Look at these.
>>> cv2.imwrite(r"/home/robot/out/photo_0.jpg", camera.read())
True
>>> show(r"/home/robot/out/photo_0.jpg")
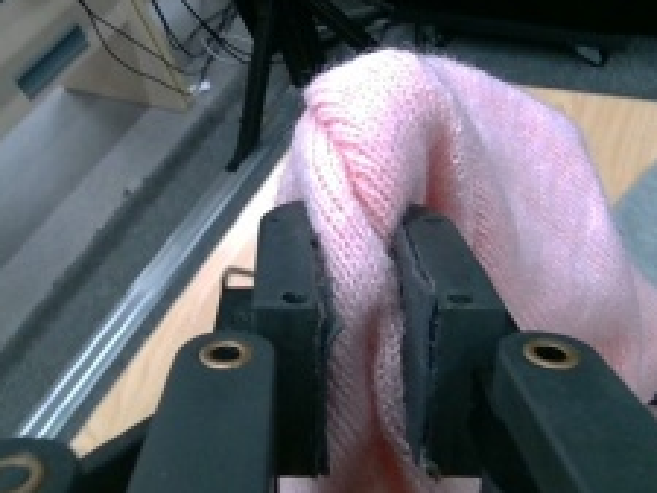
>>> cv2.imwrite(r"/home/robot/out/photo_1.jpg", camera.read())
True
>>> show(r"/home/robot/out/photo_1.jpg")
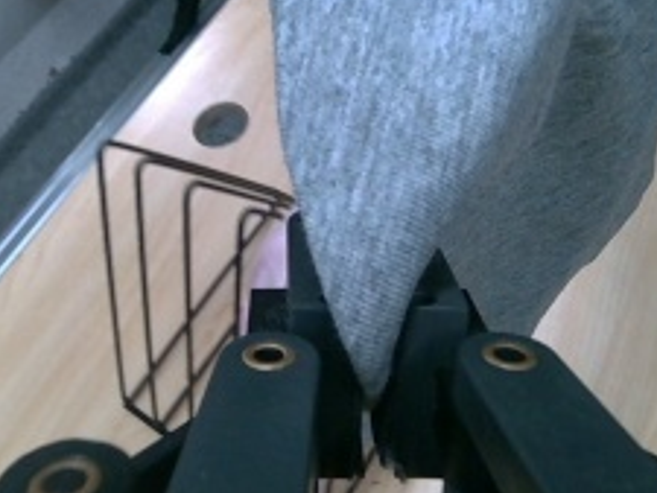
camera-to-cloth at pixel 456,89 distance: 8 cm
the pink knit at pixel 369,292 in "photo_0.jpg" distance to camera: 9 cm
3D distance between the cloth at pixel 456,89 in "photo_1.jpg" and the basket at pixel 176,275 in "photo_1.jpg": 41 cm
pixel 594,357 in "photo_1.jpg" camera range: 39 cm
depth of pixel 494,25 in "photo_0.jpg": 161 cm
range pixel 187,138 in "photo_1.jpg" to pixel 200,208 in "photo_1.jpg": 8 cm
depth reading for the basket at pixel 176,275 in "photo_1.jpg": 47 cm
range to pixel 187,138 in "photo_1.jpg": 53 cm
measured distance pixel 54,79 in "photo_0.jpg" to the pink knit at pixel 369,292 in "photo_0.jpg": 156 cm
